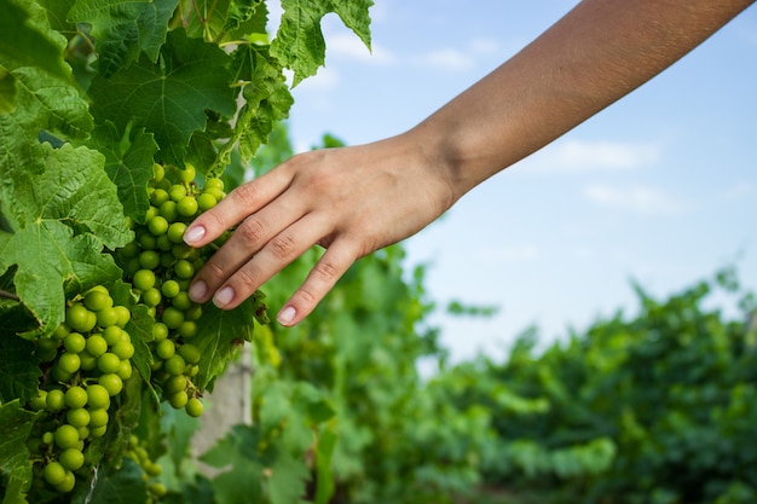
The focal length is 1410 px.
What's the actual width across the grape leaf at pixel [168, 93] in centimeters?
9.6
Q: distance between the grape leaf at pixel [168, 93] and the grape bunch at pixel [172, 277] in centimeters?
12.6
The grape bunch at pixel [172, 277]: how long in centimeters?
15.8
